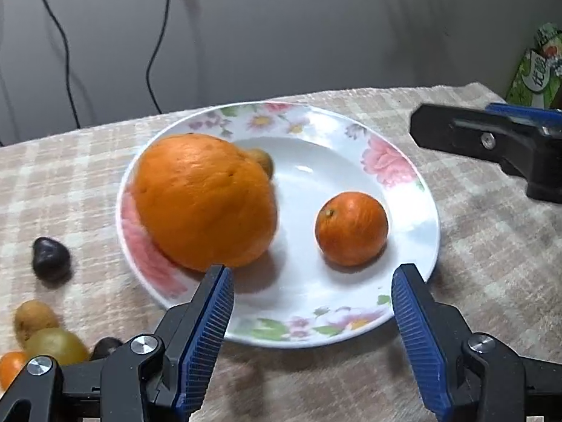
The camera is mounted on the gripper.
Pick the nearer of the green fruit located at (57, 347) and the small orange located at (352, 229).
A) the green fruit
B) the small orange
A)
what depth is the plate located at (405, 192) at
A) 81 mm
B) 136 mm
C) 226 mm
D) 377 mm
C)
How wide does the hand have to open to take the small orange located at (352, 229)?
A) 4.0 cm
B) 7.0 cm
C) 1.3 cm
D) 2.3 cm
A)
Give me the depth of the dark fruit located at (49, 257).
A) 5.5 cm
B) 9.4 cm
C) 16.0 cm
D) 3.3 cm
C)
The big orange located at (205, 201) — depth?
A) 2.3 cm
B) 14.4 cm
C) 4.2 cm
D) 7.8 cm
B)
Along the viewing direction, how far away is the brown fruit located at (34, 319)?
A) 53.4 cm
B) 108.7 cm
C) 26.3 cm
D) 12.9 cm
D)
